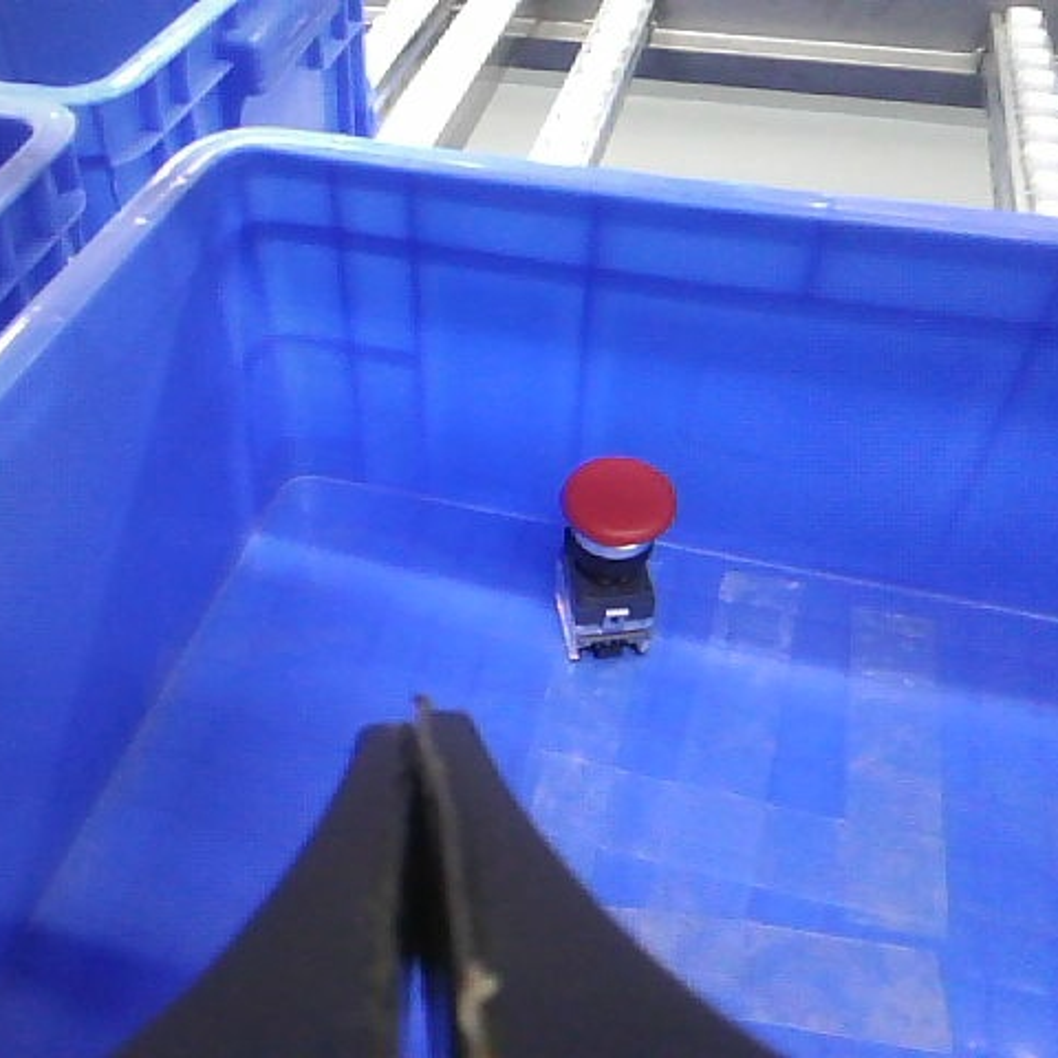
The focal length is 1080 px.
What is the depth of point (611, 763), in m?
0.36
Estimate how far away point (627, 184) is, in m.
0.33
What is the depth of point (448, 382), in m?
0.40
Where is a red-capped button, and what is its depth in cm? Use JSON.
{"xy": [620, 501], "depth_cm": 35.0}
